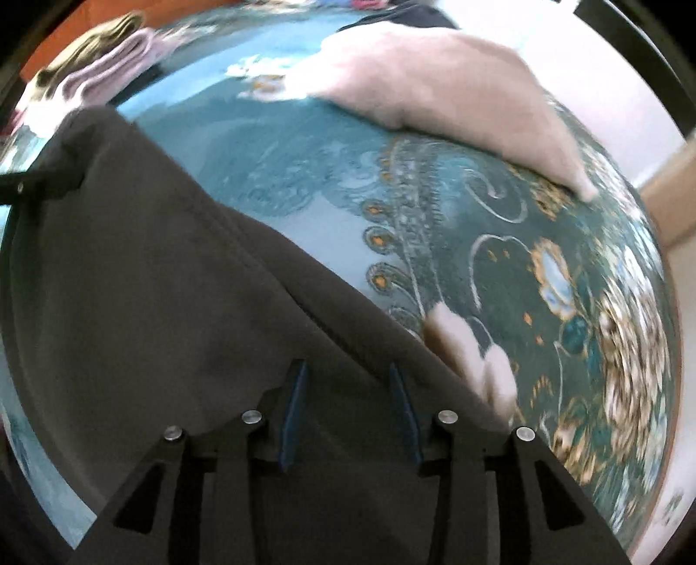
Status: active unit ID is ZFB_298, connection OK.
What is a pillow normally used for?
It is normally used to support the head while resting or sleeping.
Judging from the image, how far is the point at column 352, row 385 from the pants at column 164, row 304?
about 3.7 in
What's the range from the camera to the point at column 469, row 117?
about 8.2 in
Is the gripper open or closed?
The gripper is open.
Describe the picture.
A wrist or gripper camera looks over dark grey fabric lying on a blue-green floral bedspread, with a pale pink fluffy item and folded cloths farther back.
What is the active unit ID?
ZFB_298
